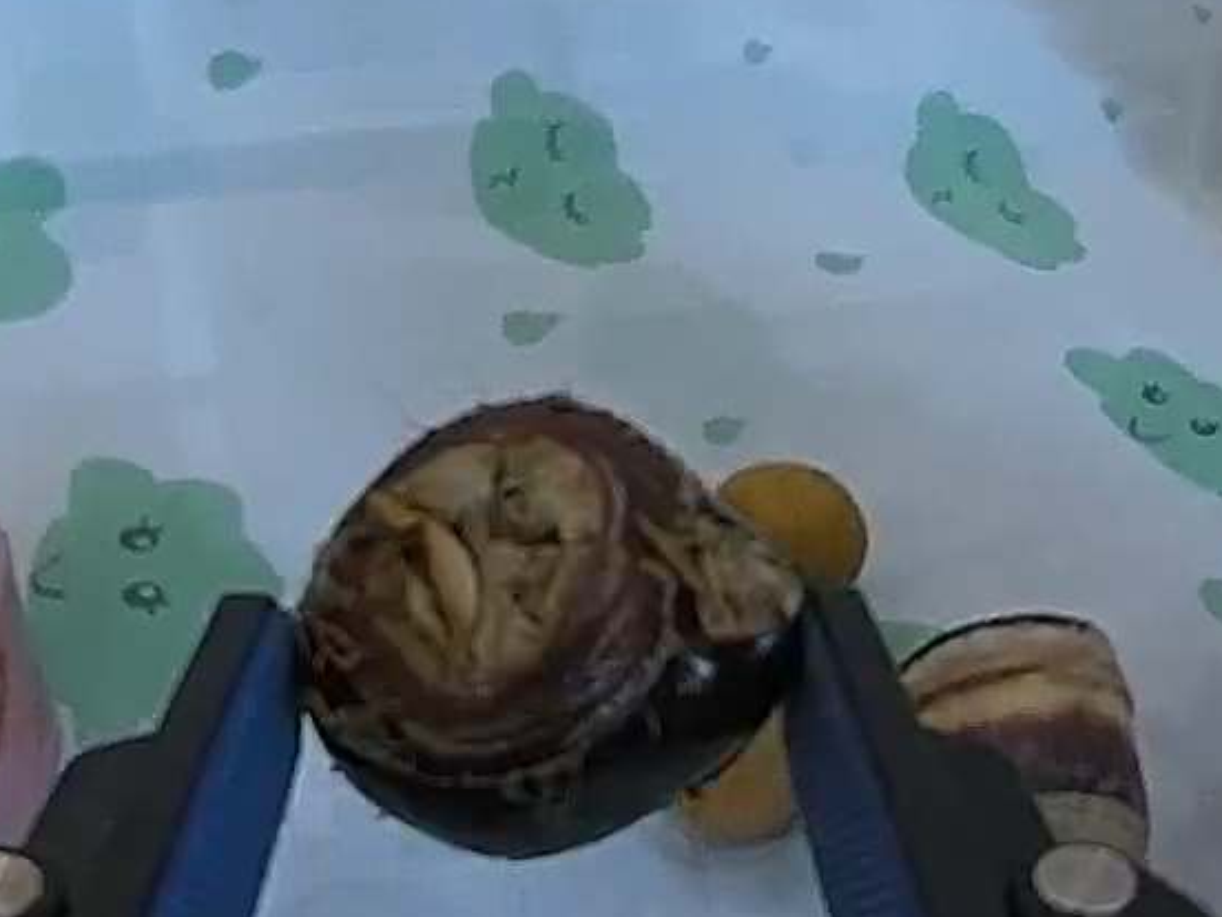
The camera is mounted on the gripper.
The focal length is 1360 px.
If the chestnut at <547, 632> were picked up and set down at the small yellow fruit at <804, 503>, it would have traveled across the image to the right.
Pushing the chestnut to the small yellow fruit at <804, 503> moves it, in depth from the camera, farther
